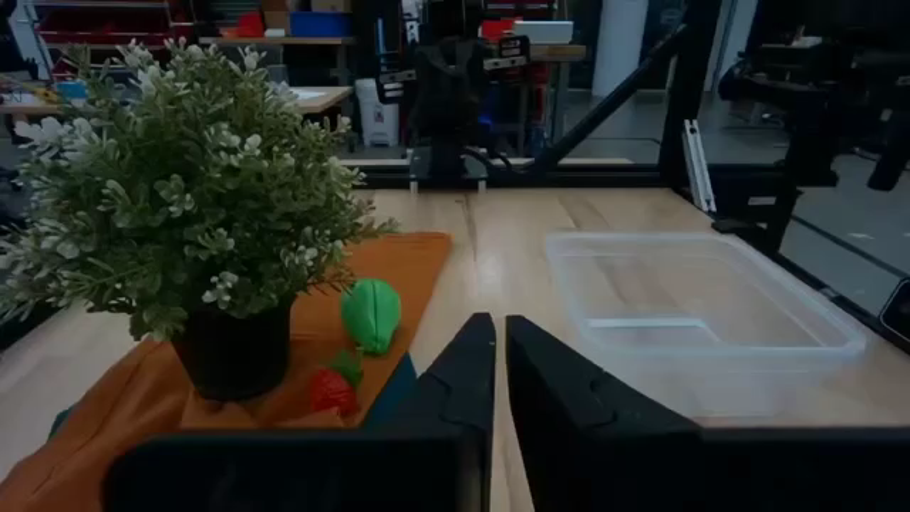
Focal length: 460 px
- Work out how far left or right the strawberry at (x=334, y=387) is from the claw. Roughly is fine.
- left by 9 centimeters
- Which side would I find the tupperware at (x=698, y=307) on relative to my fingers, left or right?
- right
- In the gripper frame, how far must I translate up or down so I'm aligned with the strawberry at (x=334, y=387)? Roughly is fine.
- down by 12 centimeters
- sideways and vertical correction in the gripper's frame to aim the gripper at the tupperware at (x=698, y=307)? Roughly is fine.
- right by 21 centimeters and down by 13 centimeters
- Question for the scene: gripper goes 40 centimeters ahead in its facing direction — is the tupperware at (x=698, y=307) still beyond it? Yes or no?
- no
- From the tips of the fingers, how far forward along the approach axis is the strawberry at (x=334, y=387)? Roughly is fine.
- around 15 centimeters
